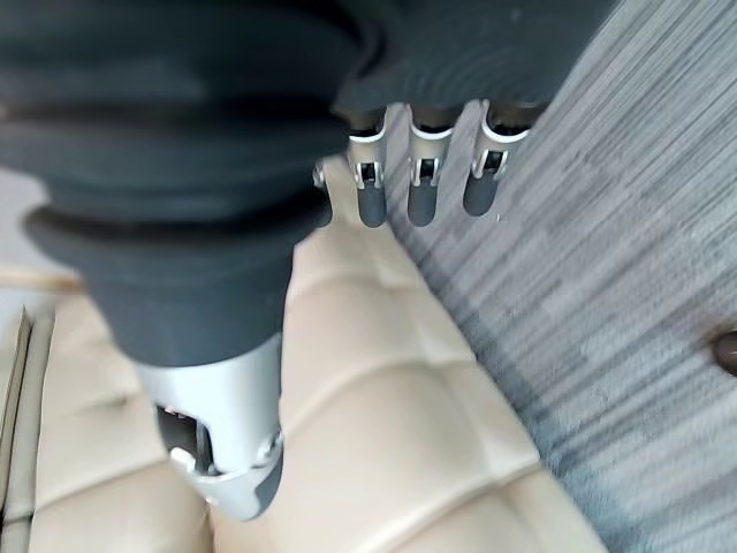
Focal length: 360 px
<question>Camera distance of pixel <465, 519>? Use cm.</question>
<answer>40.5 cm</answer>
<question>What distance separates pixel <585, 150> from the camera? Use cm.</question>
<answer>65.3 cm</answer>
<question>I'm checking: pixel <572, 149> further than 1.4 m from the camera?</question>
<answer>no</answer>
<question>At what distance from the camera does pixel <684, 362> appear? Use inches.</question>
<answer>20.9 in</answer>
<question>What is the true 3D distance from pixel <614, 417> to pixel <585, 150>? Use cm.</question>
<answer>45.7 cm</answer>
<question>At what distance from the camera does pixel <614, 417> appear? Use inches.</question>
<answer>23.1 in</answer>
